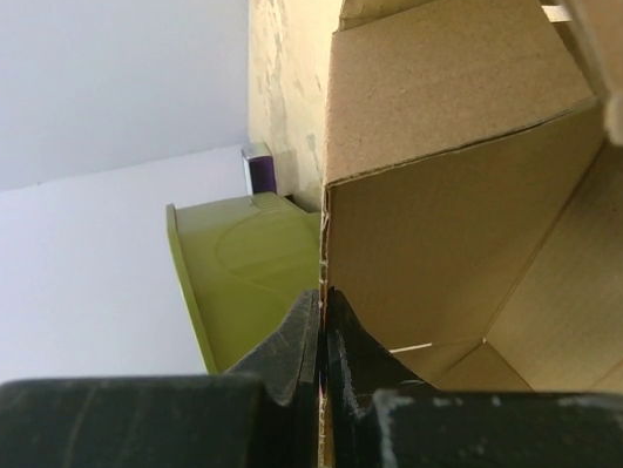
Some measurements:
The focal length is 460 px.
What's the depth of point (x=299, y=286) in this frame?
About 48.4cm from the camera.
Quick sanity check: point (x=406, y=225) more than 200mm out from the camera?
No.
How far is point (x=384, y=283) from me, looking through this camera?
The camera is 18.2cm from point (x=384, y=283).
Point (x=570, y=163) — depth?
15.5cm.
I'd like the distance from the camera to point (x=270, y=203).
I'd say 57.6cm.
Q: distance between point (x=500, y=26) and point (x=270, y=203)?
Best guess: 47.9cm.
